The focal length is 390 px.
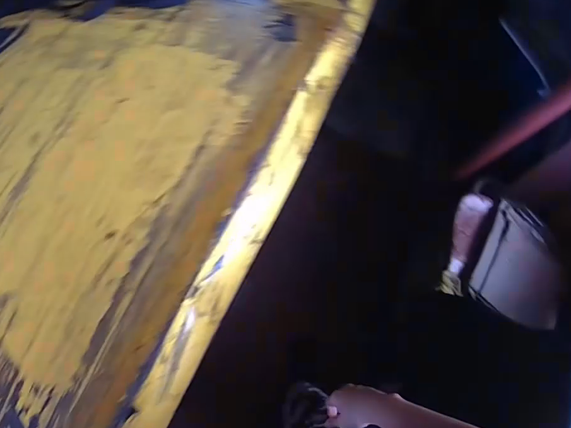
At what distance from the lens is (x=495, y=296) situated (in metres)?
0.85

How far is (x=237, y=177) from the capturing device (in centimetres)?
56.5

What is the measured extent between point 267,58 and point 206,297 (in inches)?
17.29

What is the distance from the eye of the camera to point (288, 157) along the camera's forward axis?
1.995 ft

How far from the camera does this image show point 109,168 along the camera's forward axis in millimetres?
561

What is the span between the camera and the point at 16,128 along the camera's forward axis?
1.935 feet

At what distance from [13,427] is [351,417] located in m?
0.48

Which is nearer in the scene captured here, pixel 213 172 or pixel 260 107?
pixel 213 172

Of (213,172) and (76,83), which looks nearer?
(213,172)

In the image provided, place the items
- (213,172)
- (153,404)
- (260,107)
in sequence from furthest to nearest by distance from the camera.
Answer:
(260,107) > (213,172) > (153,404)

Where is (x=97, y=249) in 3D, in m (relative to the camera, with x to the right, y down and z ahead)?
(-0.263, 0.044, 0.502)

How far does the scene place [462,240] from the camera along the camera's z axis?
0.90m

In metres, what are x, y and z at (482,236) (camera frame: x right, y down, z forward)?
(0.505, 0.030, 0.902)

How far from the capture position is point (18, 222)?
509 millimetres

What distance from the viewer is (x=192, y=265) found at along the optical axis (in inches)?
19.76

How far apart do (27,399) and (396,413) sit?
50.3 cm

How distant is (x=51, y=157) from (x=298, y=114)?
1.369 ft

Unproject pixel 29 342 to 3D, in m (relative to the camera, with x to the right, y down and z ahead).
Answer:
(-0.355, 0.172, 0.435)

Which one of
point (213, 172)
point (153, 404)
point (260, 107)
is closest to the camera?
point (153, 404)

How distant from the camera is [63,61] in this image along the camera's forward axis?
2.184ft

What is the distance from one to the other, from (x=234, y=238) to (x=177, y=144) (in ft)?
0.58

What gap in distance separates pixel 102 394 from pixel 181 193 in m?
0.30

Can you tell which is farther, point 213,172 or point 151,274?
point 213,172
